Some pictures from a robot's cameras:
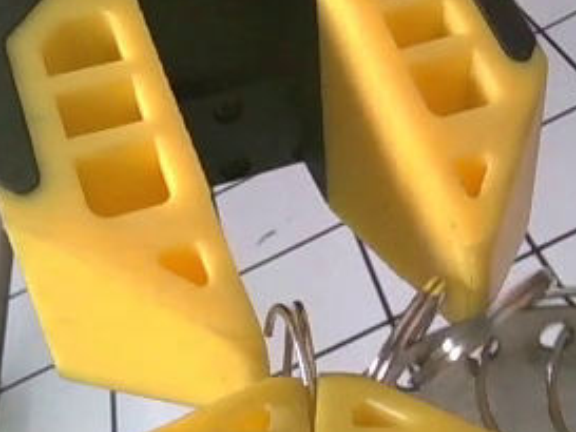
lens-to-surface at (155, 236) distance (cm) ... 10.3
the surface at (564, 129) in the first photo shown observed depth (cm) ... 57.8
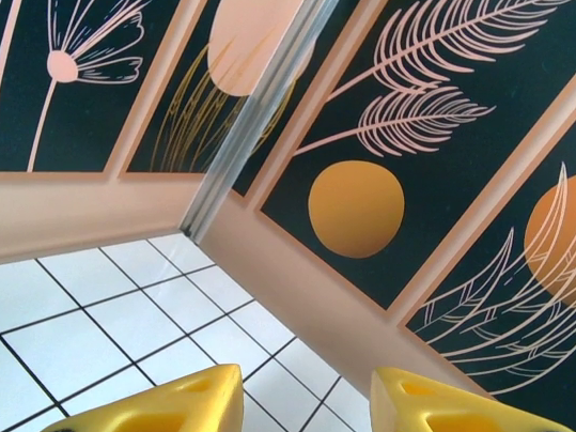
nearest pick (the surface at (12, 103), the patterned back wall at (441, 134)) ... surface at (12, 103)
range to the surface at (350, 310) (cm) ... 77.9
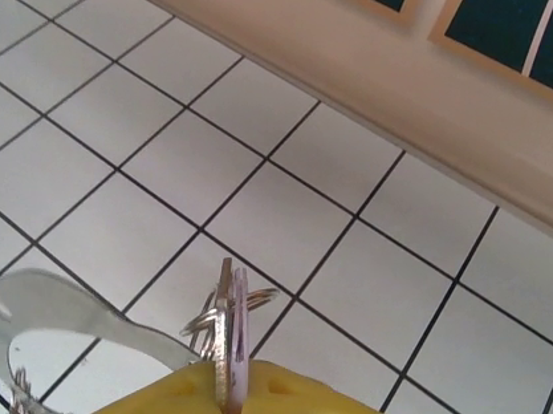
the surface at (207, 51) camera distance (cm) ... 57.0
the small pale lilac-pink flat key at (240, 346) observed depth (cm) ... 8.1
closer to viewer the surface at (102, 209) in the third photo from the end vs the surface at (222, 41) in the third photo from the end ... surface at (102, 209) in the third photo from the end
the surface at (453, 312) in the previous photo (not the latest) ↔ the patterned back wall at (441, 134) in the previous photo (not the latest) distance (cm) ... 30.1
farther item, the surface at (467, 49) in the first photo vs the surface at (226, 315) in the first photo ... surface at (467, 49) in the first photo
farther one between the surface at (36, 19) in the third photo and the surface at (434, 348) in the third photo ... surface at (36, 19) in the third photo
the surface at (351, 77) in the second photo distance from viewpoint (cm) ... 74.4
